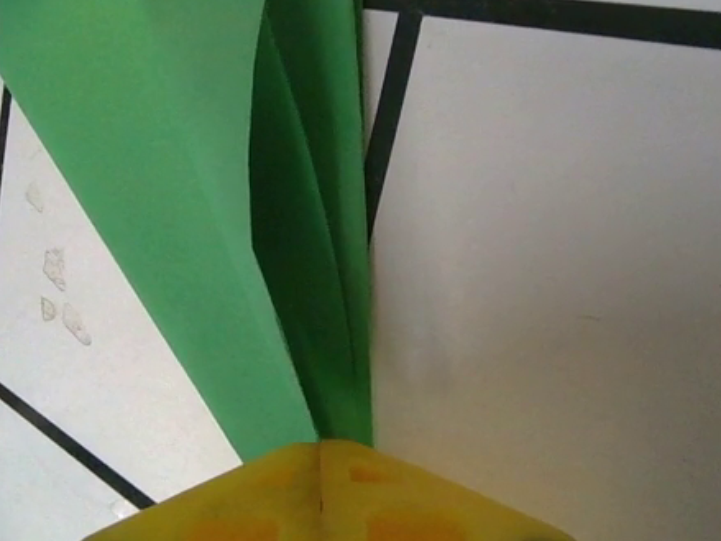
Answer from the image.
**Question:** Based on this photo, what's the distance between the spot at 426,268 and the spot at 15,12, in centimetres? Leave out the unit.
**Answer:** 10.7

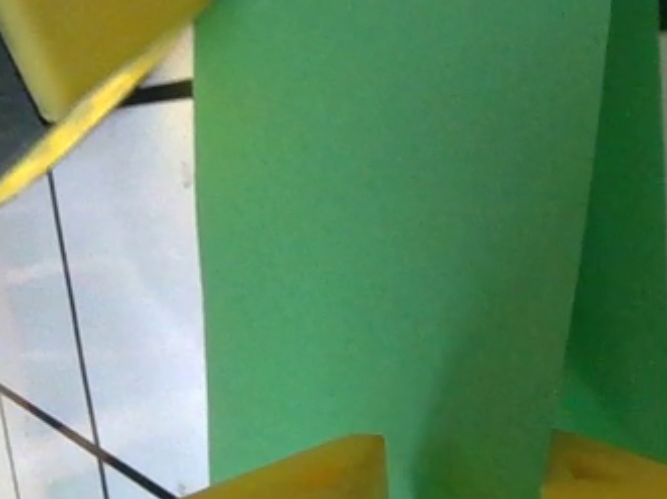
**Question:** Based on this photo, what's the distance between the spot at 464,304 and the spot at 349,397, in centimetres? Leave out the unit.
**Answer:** 3.4

